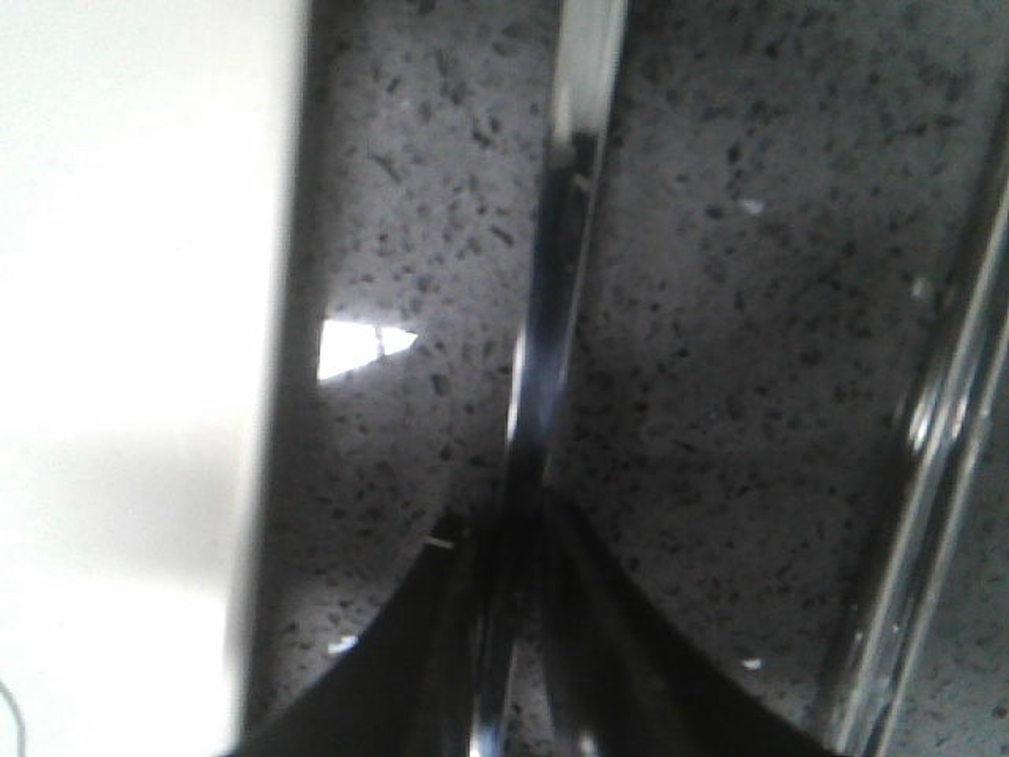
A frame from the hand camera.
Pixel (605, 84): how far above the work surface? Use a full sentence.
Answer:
Measured up from the work surface, pixel (605, 84) is at 0.0 inches.
